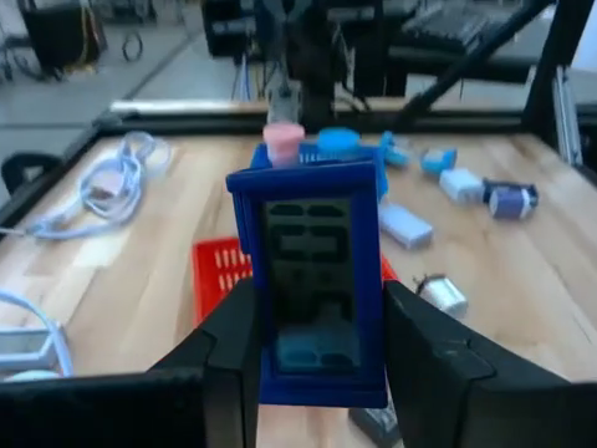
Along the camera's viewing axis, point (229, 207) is 19.5 in out.
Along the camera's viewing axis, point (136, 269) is 15.8 in out.
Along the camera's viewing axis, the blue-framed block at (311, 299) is 3.8 in out.
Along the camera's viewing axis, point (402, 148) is 24.2 in out.
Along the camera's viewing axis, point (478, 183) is 19.3 in out.
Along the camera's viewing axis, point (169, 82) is 136.6 in out.
